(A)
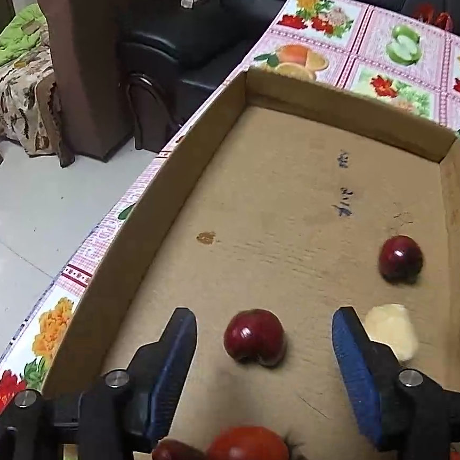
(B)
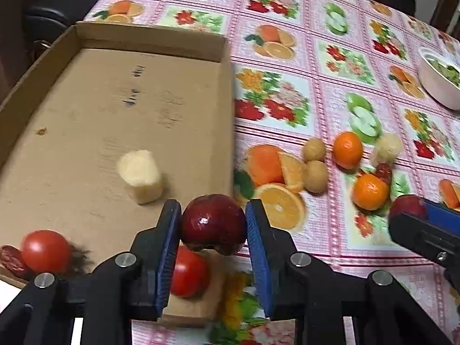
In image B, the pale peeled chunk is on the left.
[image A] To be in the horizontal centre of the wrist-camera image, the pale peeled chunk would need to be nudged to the left.
